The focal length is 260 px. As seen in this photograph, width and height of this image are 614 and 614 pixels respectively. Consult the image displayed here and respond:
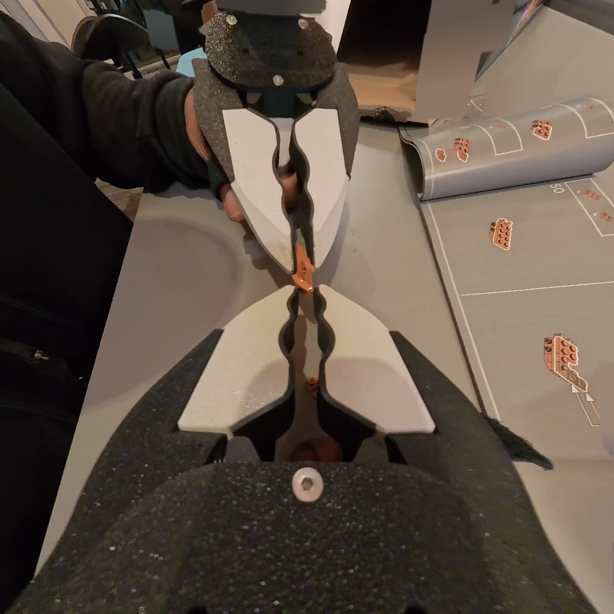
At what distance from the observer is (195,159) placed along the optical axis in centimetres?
24.8

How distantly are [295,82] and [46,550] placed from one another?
0.994 ft

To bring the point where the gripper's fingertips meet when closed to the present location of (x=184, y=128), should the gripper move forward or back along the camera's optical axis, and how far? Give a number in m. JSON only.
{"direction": "forward", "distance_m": 0.083}

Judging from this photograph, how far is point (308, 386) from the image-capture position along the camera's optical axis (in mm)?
167

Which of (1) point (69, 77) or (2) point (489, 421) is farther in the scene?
(1) point (69, 77)

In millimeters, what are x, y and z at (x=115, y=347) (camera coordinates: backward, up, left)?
(-212, -33, 157)

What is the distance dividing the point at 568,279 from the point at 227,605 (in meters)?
0.226

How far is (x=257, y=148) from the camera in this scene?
5.48 inches

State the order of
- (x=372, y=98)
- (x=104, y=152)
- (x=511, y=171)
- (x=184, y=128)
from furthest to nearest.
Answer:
(x=372, y=98), (x=104, y=152), (x=184, y=128), (x=511, y=171)

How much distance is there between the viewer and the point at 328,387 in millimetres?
74

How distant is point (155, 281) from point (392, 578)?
26.2 cm

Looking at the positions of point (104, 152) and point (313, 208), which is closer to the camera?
point (313, 208)

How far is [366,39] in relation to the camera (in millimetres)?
395

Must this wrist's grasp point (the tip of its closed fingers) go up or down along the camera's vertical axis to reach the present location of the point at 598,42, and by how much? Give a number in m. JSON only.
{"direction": "up", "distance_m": 0.283}

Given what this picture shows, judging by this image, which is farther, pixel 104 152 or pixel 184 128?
pixel 104 152

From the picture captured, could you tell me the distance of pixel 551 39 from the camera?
1.001 ft

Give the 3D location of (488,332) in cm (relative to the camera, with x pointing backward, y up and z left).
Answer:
(-15.8, -1.6, -11.2)

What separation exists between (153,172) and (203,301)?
17.9 cm

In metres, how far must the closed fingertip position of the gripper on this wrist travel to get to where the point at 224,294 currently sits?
0.101

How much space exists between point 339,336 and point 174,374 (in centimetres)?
5.5

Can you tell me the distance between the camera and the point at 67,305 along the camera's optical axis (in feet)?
0.656

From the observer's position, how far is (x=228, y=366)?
0.261 ft

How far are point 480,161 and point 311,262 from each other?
156mm

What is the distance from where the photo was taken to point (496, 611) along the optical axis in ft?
0.121

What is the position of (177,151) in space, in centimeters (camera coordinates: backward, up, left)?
(-25.1, 15.2, 12.6)

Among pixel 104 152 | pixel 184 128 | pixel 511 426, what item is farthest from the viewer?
pixel 104 152

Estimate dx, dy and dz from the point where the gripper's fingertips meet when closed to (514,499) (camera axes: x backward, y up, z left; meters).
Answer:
(0.092, -0.048, -0.042)
